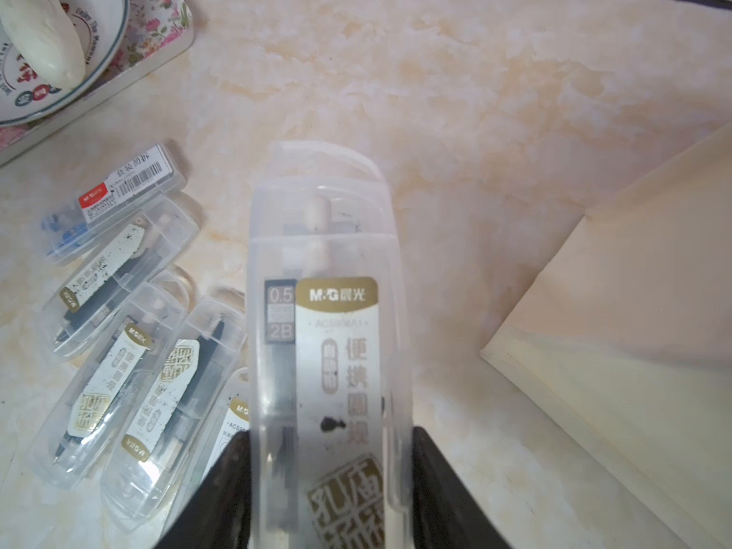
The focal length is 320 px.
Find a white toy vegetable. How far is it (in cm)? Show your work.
Pixel: (38, 26)
Endpoints: (19, 52), (70, 20)
Span in pixels = sqrt((70 - 19)^2 + (52 - 20)^2) = 60 px
Actual span ≈ 5.0 cm
Distance from the camera = focal length * actual span / span in pixels = 320 * 5.0 / 60 = 26.7 cm
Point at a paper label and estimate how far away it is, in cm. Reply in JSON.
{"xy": [133, 341], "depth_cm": 21.8}
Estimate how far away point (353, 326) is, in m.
0.081
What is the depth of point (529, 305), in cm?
20.7
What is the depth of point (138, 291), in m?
0.233
